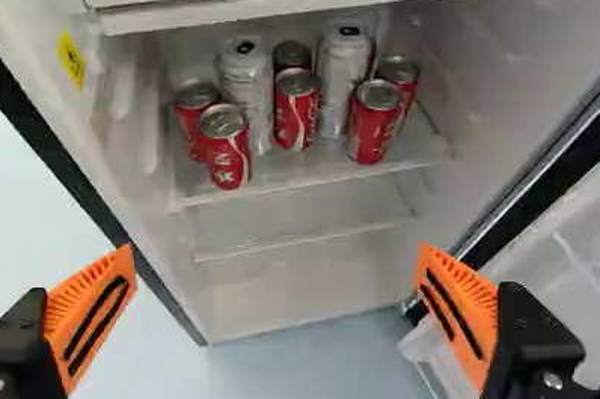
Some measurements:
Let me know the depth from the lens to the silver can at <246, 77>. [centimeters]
It's 39.5 cm away.

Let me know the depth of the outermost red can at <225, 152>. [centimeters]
It's 40.5 cm away.

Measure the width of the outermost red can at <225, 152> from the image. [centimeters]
I'd estimate 5.3 cm.

